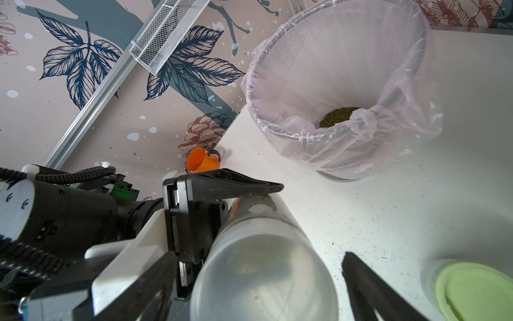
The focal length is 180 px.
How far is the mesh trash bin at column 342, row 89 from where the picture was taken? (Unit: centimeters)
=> 42.1 cm
